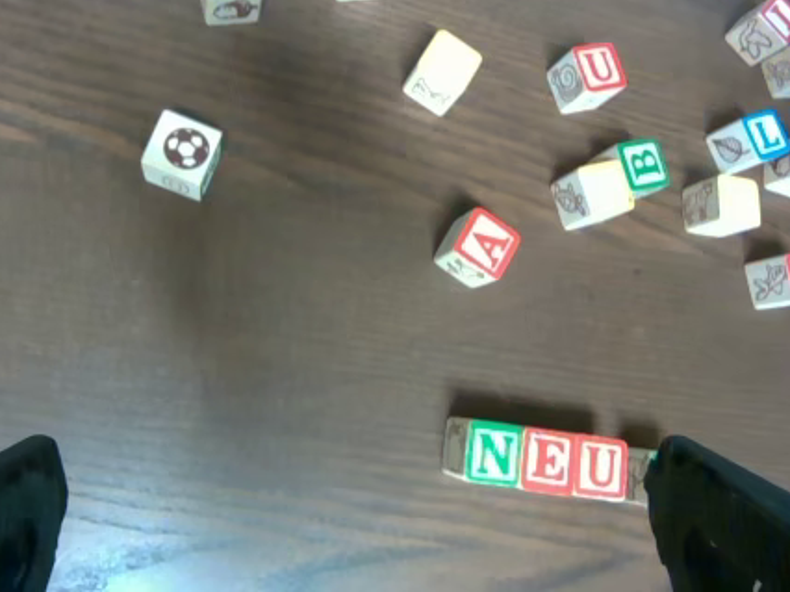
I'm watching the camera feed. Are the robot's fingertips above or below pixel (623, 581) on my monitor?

In the photo, the robot's fingertips are above pixel (623, 581).

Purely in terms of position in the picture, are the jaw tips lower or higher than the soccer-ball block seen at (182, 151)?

The jaw tips are lower in the picture.

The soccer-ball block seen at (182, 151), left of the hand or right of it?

Going by the photo, left.

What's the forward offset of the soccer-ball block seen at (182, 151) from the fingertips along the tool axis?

8.3 inches from the fingertips.

